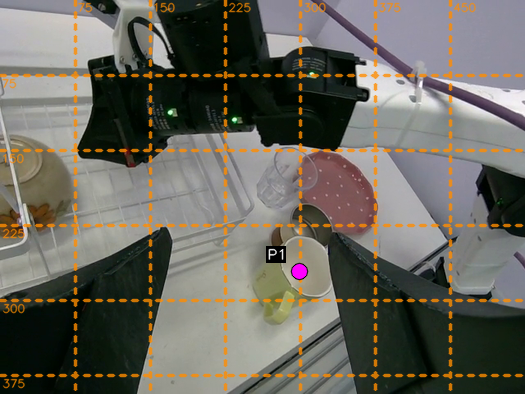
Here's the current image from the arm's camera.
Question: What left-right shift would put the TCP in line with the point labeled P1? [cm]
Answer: right 5.7 centimetres

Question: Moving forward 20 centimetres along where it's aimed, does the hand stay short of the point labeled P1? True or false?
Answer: false

